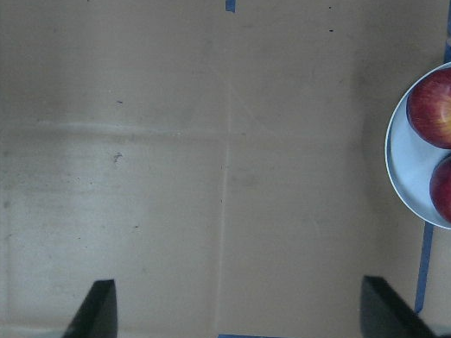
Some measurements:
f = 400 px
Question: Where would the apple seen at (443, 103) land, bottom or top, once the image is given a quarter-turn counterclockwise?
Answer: top

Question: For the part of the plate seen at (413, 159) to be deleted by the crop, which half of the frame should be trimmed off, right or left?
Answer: right

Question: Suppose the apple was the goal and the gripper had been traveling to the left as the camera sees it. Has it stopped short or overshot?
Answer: overshot

